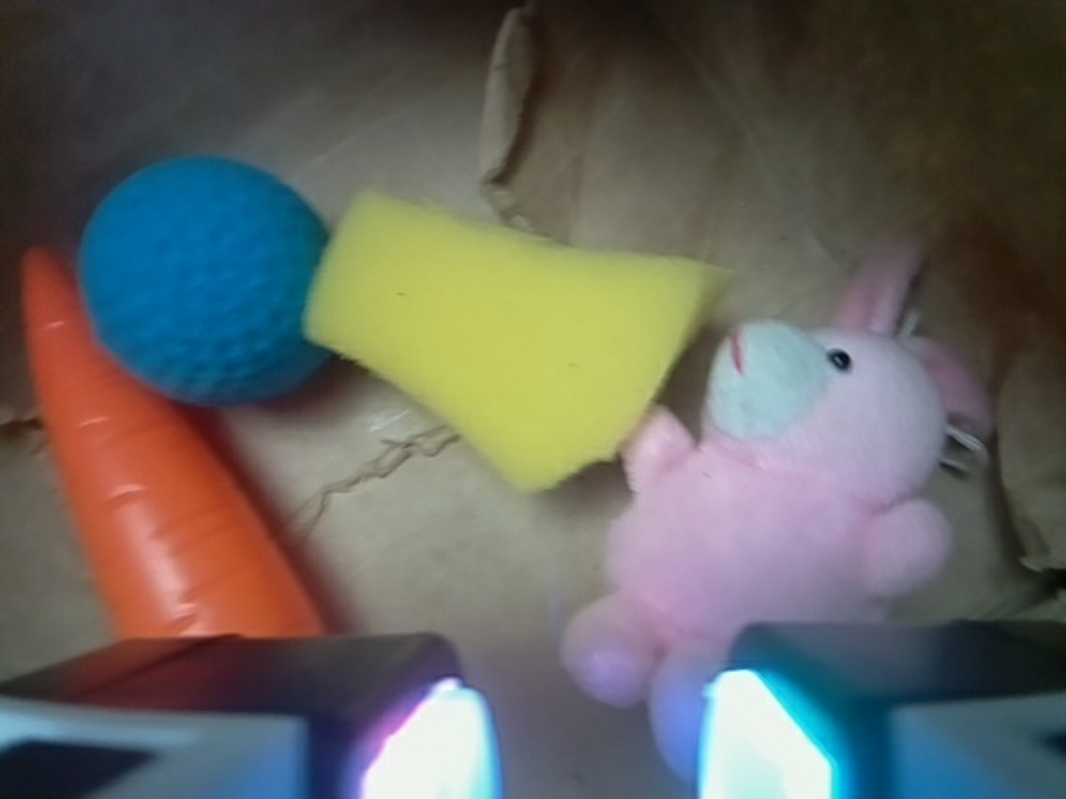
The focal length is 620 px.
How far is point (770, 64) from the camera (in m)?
0.111
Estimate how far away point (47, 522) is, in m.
0.107
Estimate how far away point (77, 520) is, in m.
0.097
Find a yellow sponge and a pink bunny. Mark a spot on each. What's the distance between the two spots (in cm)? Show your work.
Yellow sponge: pixel (539, 346), depth ≈ 9.0 cm
Pink bunny: pixel (791, 516), depth ≈ 9.3 cm
Offset in the image plane ≈ 4.5 cm
Depth offset = 9.3 - 9.0 = 0.3 cm
Distance = √(offset in the image plane² + depth offset²) = √(4.5² + 0.3²) = 4.5 cm
